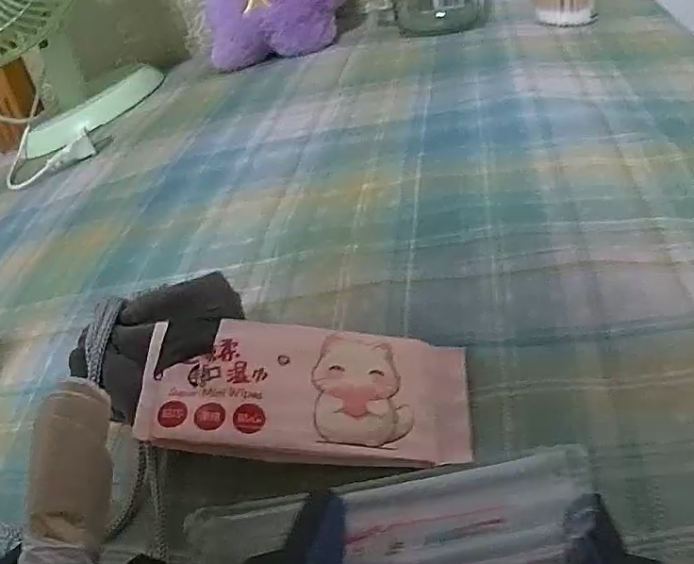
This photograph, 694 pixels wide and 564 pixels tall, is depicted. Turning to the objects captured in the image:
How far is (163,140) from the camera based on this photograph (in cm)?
40.9

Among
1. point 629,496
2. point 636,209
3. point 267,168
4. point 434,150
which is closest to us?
point 629,496

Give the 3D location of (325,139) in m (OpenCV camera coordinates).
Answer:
(-0.014, -0.082, 0.328)

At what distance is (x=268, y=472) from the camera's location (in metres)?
0.161

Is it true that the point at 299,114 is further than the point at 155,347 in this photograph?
Yes

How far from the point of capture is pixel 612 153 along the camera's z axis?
24.7 cm

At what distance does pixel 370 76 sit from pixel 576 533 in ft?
1.185

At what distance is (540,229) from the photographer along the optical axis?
0.700 ft

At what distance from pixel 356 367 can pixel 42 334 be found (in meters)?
0.181

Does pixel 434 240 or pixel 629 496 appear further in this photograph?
pixel 434 240

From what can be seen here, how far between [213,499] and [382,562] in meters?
0.070

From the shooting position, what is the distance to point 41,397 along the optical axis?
220 millimetres

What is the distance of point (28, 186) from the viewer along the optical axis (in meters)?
0.447

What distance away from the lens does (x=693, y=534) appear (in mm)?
110

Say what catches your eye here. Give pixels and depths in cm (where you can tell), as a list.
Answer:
- clear plastic packet [449, 551]
- pink wipes pack [308, 406]: 14.9 cm
- plaid tabletop [553, 183]: 23.6 cm
- dark grey cloth [195, 304]: 17.5 cm

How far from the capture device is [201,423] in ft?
0.475

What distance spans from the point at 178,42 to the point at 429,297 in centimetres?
54.6

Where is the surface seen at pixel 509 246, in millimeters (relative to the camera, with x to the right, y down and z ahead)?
(60, -14, 209)
